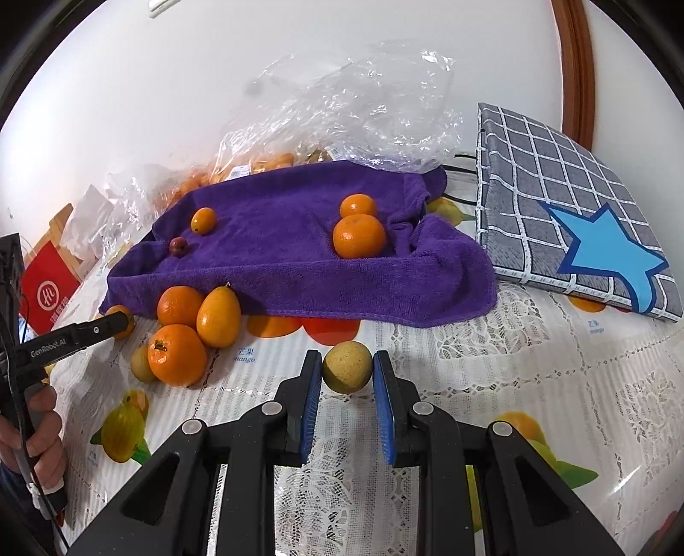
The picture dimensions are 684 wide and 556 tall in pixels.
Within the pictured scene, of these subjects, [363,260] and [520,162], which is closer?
[363,260]

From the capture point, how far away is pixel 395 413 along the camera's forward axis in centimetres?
7.5

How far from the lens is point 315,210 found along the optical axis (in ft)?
0.910

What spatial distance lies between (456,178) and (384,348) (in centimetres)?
26.3

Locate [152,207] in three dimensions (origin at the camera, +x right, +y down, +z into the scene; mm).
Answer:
(-340, -147, 351)

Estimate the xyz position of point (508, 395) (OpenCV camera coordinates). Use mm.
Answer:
(86, 56, 114)

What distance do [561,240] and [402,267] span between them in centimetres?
15.5

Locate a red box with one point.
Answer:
(47,295)

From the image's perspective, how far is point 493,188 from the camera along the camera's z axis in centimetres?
21.4

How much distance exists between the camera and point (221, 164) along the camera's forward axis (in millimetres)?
404

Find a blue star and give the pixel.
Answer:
(577,222)

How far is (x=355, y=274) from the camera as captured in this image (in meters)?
0.154

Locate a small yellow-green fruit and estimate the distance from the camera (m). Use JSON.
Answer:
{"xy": [347, 367], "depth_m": 0.108}

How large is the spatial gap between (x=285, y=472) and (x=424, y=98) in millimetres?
362

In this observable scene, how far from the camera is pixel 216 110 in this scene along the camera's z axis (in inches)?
15.54

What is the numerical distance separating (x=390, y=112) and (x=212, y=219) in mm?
263

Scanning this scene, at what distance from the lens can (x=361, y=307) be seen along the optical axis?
0.541 ft

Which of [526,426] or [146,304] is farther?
[146,304]

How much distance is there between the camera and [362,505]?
3.53 inches

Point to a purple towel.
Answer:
(290, 256)

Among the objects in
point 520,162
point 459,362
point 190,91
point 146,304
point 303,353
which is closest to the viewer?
point 459,362
